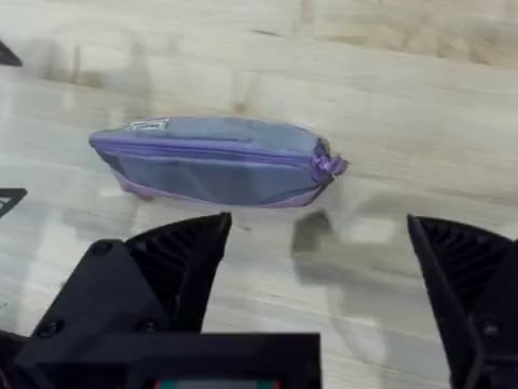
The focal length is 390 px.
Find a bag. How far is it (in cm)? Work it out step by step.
Pixel: (230, 161)
Edge pixels: (215, 204), (220, 117)
Apparent size = √((220 − 215)² + (204 − 117)²) = 87 px
Physical size ≈ 8.4 cm
Depth = focal length × physical size ÷ apparent size = 390 × 8.4 ÷ 87 = 37.7 cm
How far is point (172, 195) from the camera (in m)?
0.399
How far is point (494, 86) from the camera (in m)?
0.401
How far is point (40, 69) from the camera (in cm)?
45.3
